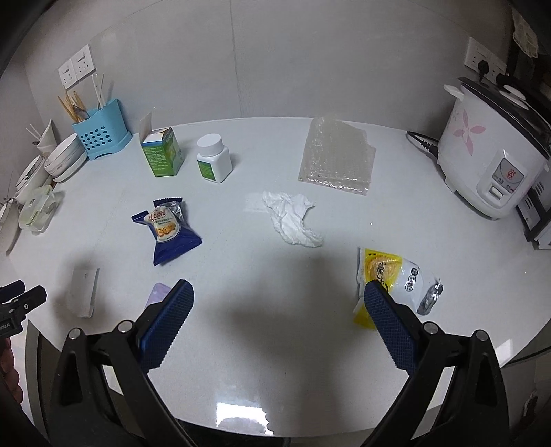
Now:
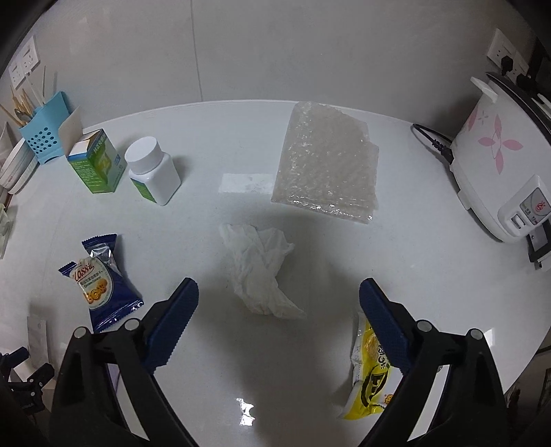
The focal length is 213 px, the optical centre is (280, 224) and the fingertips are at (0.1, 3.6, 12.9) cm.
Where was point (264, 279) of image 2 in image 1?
[294, 222]
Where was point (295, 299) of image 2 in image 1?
[316, 232]
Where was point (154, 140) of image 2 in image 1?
[219, 136]
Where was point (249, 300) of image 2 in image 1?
[284, 234]
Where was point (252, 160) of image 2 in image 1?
[283, 155]
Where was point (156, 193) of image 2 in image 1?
[217, 172]
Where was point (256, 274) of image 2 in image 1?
[289, 218]
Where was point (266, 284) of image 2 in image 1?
[295, 225]
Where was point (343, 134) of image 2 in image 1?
[347, 138]
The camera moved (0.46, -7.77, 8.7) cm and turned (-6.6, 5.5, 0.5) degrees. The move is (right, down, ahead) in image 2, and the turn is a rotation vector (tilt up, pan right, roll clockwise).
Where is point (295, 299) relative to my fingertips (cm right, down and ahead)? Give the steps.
Match in image 1: (316, 232)
Lens distortion: small
With the camera's turn undone = (316, 232) rotated by (6.6, -5.5, -0.5) degrees = (295, 207)
Parallax in y = 207 − 299 = -92 px
Pixels from centre = 207 − 224 = -17 px
Depth = (focal length × move down − pixels from centre × move ahead) / parallax = (213 × (-7.77) − (-17) × 8.7) / (-92) = (-1655.01 − (-147.9)) / (-92) = -1507.11 / (-92) = 16.4 cm
Right of the camera ≈ 1.2 cm
Down from the camera ≈ 6.1 cm
Offset = (right, down, depth) − fingertips = (1.2, 6.1, 16.4) − (0.1, 3.6, 12.9) = (1.1, 2.5, 3.5) cm
Between the fingers? no
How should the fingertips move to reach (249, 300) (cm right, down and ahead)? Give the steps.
Match in image 1: (284, 234)
Lens distortion: small
With the camera's turn undone = (284, 234) rotated by (6.6, -5.5, -0.5) degrees = (263, 209)
Parallax in y = 209 − 300 = -91 px
Pixels from centre = 209 − 224 = -15 px
Depth = (focal length × move down − pixels from centre × move ahead) / parallax = (213 × (-7.77) − (-15) × 8.7) / (-91) = (-1655.01 − (-130.5)) / (-91) = -1524.51 / (-91) = 16.8 cm
Right of the camera ≈ -2.6 cm
Down from the camera ≈ 6.4 cm
Offset = (right, down, depth) − fingertips = (-2.6, 6.4, 16.8) − (0.1, 3.6, 12.9) = (-2.7, 2.8, 3.9) cm
Between the fingers? no
